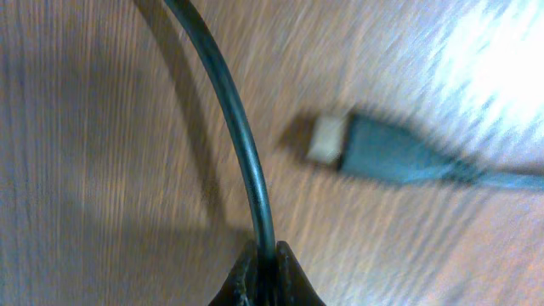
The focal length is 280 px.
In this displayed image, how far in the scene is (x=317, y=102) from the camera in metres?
0.092

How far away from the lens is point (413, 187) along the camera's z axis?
0.319ft

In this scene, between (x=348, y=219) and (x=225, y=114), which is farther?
(x=348, y=219)

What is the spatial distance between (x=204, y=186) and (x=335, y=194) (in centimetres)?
4.8

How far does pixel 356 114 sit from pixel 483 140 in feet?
0.144

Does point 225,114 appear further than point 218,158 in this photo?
No

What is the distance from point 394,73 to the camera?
0.289ft

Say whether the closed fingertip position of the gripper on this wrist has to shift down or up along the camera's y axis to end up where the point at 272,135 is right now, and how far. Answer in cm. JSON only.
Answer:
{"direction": "up", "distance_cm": 4.1}

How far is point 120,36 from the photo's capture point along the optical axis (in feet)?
0.295

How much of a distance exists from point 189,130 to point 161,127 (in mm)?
10

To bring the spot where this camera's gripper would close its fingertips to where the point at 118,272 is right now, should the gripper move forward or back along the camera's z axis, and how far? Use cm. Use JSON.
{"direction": "forward", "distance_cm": 1.8}

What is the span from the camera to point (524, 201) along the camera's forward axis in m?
0.096

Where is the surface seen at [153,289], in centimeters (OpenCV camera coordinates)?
(-4.8, 5.7, 11.4)

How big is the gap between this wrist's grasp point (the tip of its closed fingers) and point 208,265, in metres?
0.030

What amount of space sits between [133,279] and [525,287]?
0.507 ft

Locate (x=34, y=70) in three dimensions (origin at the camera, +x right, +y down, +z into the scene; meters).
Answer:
(-0.081, -0.028, 0.094)

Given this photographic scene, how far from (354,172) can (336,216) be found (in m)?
0.022

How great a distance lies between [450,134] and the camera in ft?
0.302

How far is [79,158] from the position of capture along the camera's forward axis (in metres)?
0.101

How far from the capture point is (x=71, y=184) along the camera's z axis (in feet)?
0.342

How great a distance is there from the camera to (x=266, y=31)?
8.7cm

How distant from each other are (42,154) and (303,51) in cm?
10.2

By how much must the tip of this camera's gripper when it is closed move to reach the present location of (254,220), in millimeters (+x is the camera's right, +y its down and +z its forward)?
(-4, -15, -15)

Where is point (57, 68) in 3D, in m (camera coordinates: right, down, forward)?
(-0.073, -0.029, 0.094)
